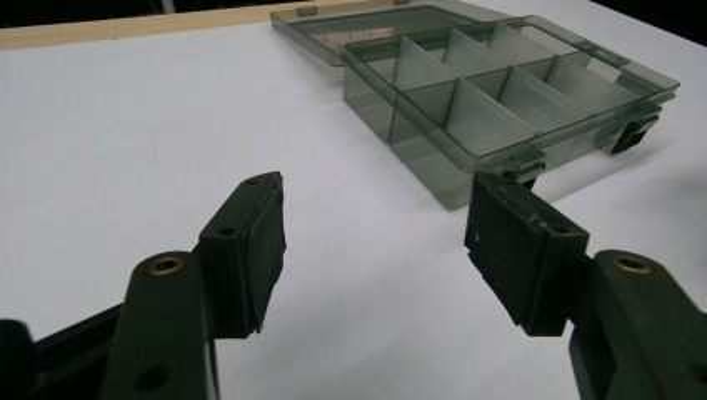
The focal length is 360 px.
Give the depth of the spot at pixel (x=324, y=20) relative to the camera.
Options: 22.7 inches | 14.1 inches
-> 14.1 inches
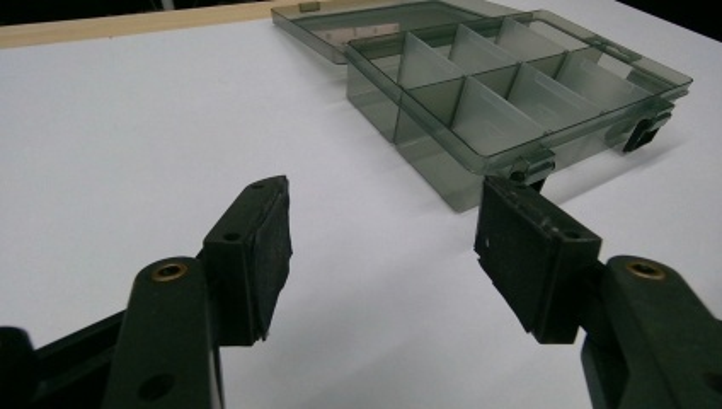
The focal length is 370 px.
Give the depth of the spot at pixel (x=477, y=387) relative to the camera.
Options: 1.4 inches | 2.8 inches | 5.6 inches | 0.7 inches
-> 5.6 inches
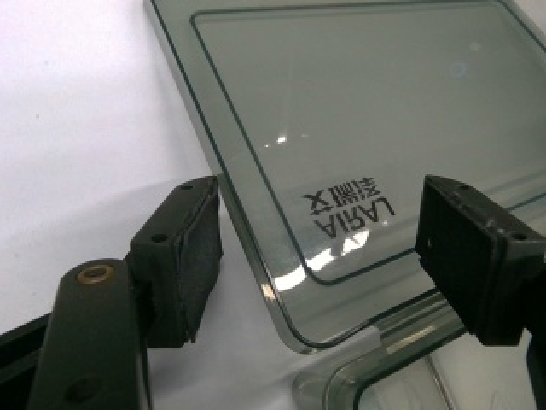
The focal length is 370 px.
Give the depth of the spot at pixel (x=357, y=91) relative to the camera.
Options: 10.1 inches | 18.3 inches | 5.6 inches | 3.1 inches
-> 5.6 inches
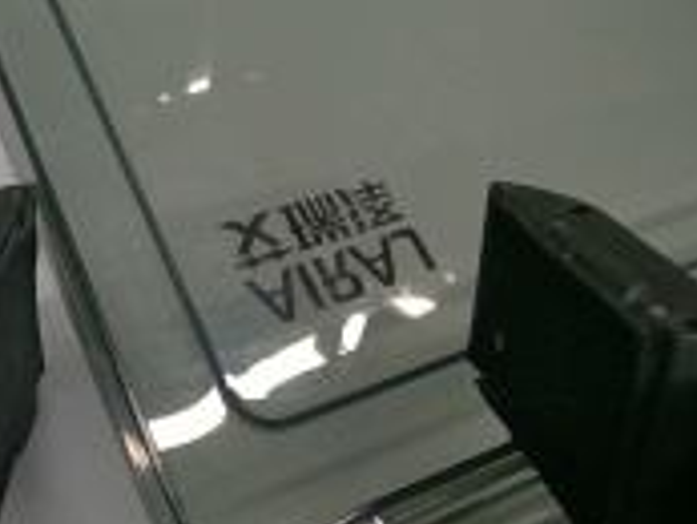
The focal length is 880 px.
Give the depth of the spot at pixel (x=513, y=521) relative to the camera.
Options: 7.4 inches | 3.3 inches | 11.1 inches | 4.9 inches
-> 3.3 inches
